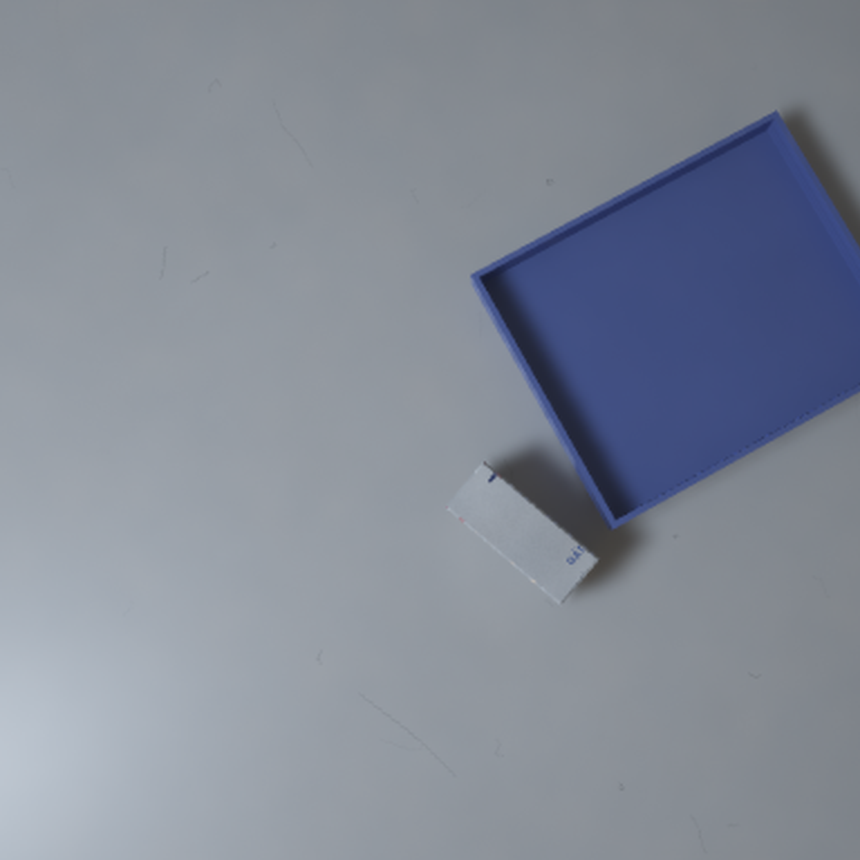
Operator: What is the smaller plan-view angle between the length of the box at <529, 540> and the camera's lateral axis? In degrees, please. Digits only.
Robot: 41
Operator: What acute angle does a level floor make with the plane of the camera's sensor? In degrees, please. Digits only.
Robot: 7
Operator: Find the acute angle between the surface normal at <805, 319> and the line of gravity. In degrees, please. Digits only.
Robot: 0
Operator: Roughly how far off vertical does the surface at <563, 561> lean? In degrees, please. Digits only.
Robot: 90
